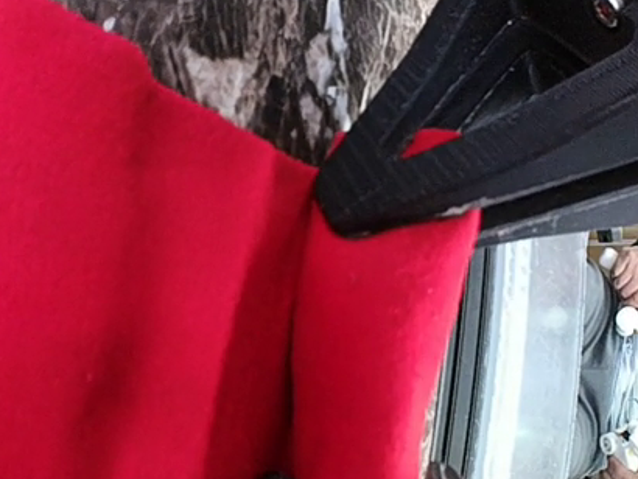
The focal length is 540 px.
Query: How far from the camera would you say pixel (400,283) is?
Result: 0.087m
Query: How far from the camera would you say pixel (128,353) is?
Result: 0.065m
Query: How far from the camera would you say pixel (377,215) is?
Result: 0.090m
